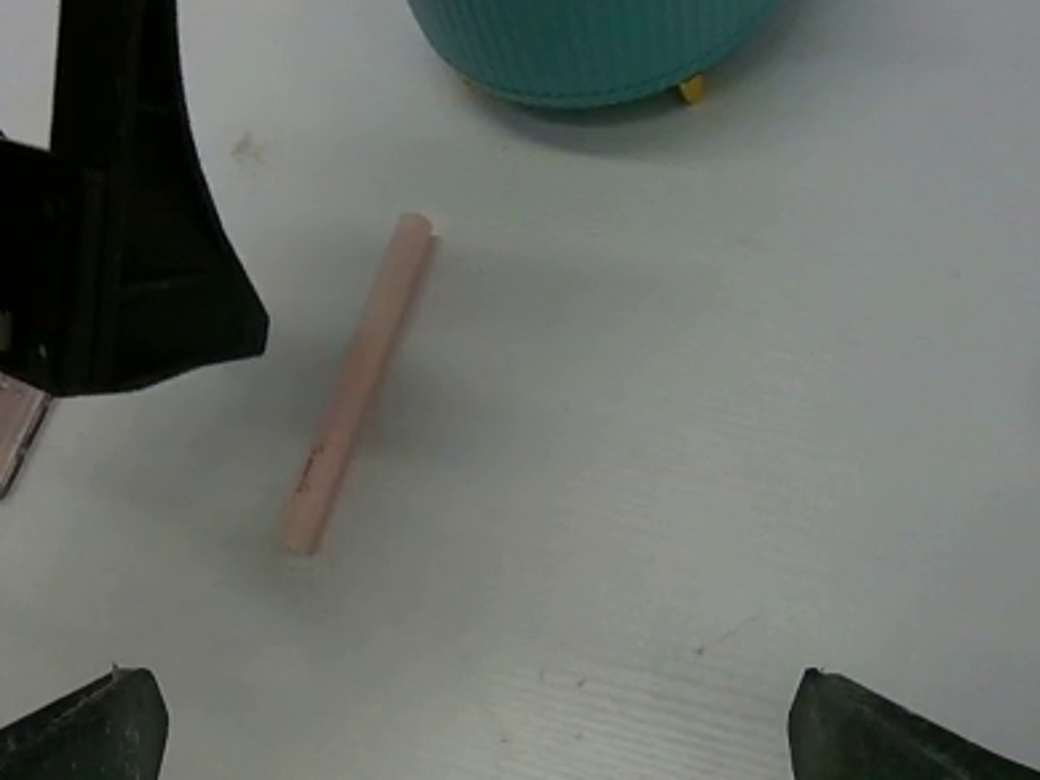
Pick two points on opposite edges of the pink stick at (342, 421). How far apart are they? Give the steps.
True size ≈ 13.2 cm
Edge pixels: (292, 552), (423, 216)
Size in the image = sqrt((423 - 292)^2 + (552 - 216)^2) = 361 px
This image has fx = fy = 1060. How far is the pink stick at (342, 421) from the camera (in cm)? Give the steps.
Distance = focal length * true size / size in the image = 1060 * 13.2 / 361 = 38.8 cm
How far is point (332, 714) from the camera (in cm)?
32.8
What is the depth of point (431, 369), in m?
0.363
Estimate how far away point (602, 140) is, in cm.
37.9
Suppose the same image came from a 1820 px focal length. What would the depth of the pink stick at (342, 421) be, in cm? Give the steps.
Distance = focal length * true size / size in the image = 1820 * 13.2 / 361 = 66.5 cm
